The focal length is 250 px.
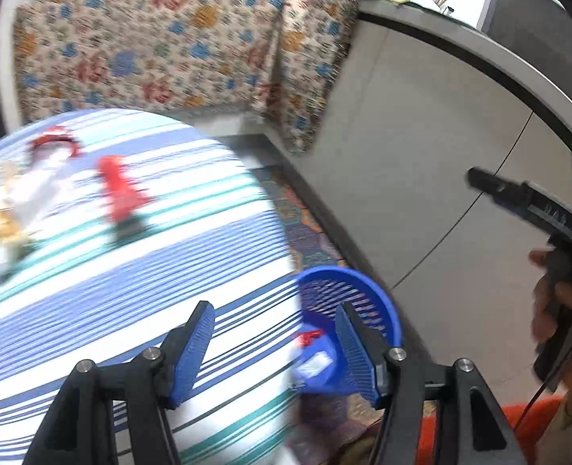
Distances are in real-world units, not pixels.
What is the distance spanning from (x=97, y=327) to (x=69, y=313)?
0.028 meters

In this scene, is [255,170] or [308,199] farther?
[255,170]

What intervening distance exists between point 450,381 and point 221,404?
121 mm

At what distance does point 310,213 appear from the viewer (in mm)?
971

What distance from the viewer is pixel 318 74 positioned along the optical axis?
25.87 inches

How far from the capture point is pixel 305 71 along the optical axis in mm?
679

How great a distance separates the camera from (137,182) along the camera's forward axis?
218 mm

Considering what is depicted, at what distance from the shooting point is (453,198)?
0.459 metres

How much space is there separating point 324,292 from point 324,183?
437 mm

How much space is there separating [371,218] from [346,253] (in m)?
0.179

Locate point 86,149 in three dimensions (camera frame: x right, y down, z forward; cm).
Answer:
(-26.4, -11.5, 23.4)

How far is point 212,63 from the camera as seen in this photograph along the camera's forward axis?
27.63 inches

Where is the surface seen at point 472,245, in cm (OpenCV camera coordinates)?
(42.1, 2.6, 43.7)

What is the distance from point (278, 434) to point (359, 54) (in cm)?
79.8

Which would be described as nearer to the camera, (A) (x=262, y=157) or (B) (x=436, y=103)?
(B) (x=436, y=103)

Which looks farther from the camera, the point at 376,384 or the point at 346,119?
the point at 346,119

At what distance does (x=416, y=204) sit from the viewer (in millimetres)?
554

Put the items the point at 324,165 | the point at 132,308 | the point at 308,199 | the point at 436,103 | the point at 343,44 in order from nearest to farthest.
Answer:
the point at 132,308 → the point at 436,103 → the point at 343,44 → the point at 324,165 → the point at 308,199

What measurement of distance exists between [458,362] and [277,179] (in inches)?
41.11

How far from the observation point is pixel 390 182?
1.999ft

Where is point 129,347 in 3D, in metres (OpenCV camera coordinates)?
(-0.098, 0.072, 0.119)

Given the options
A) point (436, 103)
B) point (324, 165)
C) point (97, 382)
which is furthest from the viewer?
point (324, 165)

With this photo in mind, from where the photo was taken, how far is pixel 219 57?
0.693 meters
